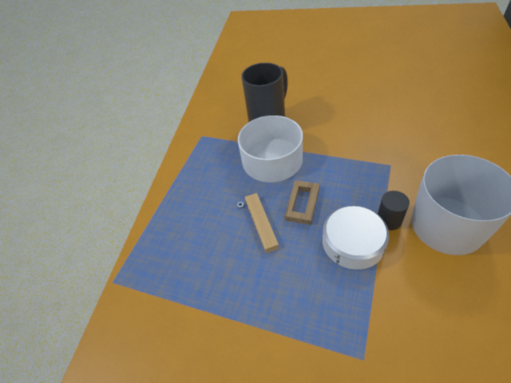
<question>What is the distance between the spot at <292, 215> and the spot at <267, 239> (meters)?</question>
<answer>0.05</answer>
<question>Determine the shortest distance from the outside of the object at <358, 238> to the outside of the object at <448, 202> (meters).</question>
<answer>0.04</answer>
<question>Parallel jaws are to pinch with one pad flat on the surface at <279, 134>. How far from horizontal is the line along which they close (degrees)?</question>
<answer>1</answer>
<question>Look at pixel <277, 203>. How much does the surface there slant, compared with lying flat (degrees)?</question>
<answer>0</answer>
